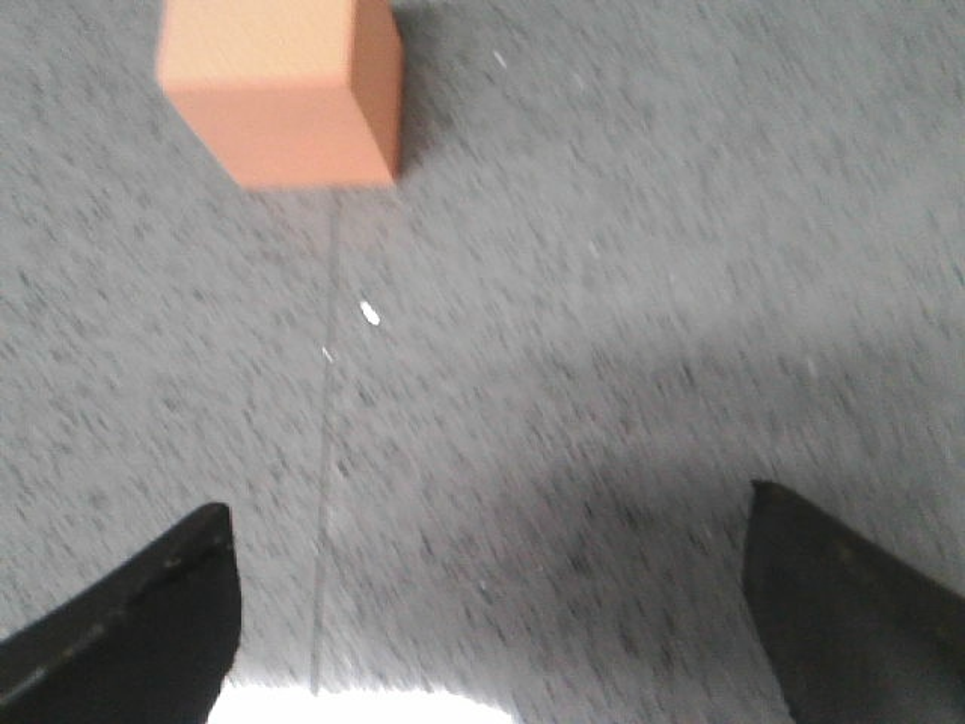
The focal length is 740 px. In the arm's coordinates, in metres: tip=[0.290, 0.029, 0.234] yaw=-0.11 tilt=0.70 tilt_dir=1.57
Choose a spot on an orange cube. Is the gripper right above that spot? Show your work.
Orange cube: at (287, 86)
Where the gripper would land: (531, 577)
Gap right in the picture ≈ -0.066 m
Gap up in the picture ≈ 0.142 m
Picture right, in the arm's axes = (cos(yaw), sin(yaw)) = (cos(-0.11), sin(-0.11)) = (0.994, -0.110)
Picture up, in the arm's axes = (-sin(yaw), cos(yaw)) = (0.110, 0.994)
Move = gap right × picture right + gap up × picture up = -0.066 × (0.994, -0.110) + 0.142 × (0.110, 0.994) = (-0.050, 0.148) m
Goal = tip + move = (0.290, 0.029) + (-0.050, 0.148) = (0.240, 0.177) m
Distance to move = √((-0.050)² + 0.148²) = 0.156 m
Lined up (within 0.02 m)? 0.156 ≥ 0.02, so no
